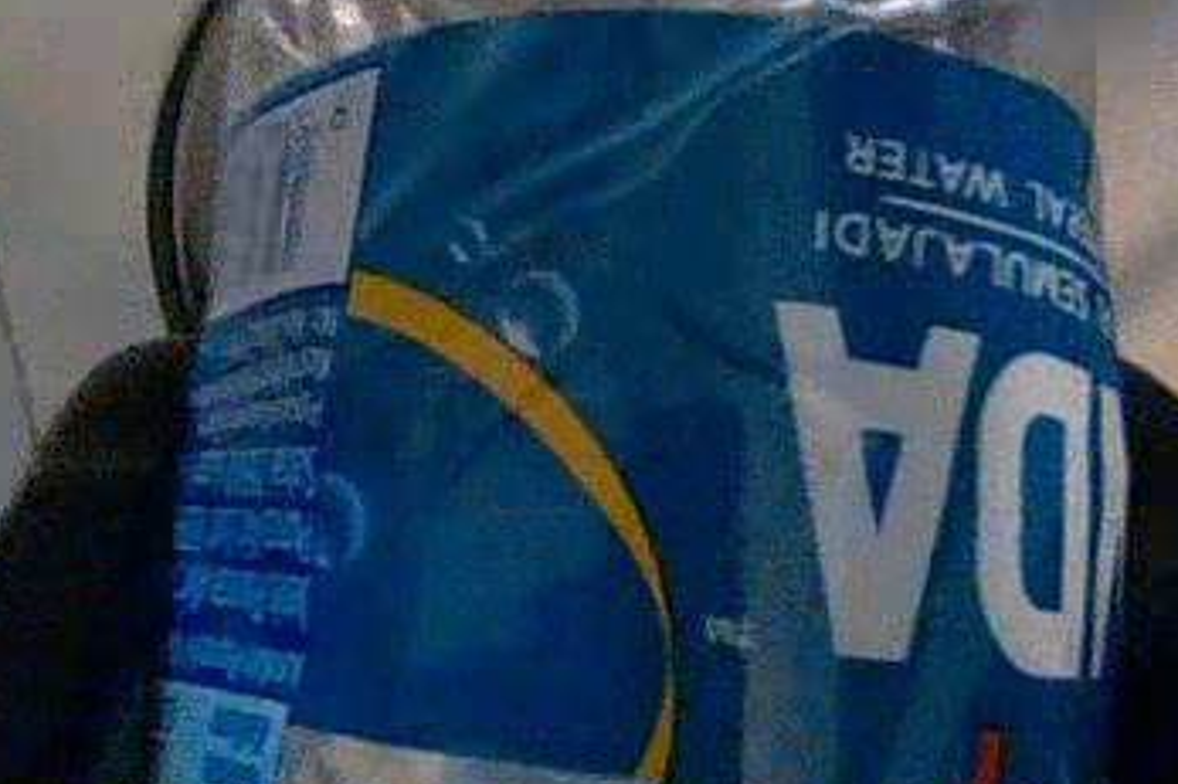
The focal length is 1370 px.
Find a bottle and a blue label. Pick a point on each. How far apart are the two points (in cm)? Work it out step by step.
Bottle: at (653, 517), depth ≈ 5.9 cm
Blue label: at (660, 422), depth ≈ 5.9 cm
Difference across the image ≈ 0.4 cm
Depth difference = 5.9 - 5.9 = 0.0 cm
Distance = √(difference across the image² + depth difference²) = √(0.4² + 0.0²) = 0.4 cm
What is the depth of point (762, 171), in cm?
6.1
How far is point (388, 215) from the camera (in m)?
0.066
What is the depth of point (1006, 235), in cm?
6.4
